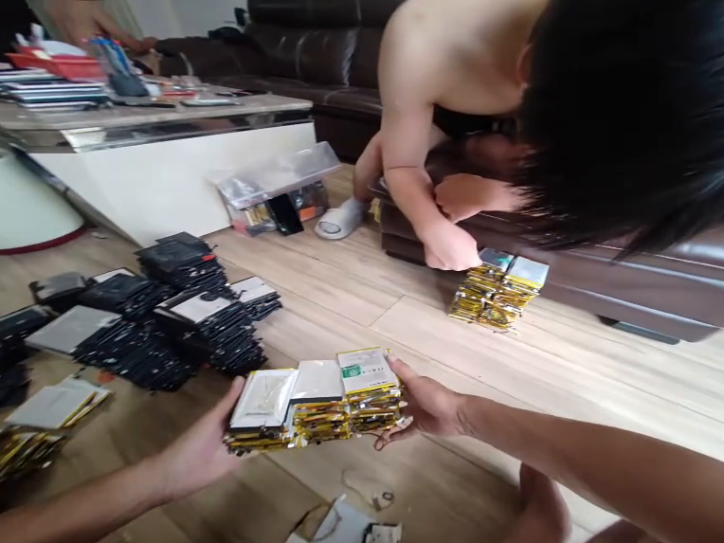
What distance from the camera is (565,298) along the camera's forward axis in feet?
2.111

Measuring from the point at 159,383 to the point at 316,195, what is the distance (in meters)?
0.768

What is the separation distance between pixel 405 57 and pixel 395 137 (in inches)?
5.37

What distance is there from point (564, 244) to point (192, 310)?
0.467m

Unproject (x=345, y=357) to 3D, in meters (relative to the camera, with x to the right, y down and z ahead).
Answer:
(-0.020, 0.157, 0.422)

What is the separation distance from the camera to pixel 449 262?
44.8 centimetres

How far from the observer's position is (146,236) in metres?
0.820

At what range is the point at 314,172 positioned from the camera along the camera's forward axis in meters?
0.901

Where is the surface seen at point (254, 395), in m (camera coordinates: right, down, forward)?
(-0.128, 0.201, 0.394)

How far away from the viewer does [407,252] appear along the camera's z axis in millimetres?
771

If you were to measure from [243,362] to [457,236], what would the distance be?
17.89 inches

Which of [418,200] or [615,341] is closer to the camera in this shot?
[418,200]

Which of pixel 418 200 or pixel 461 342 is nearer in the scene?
pixel 418 200

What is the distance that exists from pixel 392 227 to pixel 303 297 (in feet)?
1.010

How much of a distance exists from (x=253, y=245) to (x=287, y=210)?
174 millimetres

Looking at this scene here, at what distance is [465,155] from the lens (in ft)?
2.029

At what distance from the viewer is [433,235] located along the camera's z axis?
437 mm

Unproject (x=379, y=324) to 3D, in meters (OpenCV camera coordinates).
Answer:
(0.042, 0.153, 0.655)

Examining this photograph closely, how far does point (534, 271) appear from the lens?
51.5 cm

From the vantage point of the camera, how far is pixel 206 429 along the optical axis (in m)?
0.376
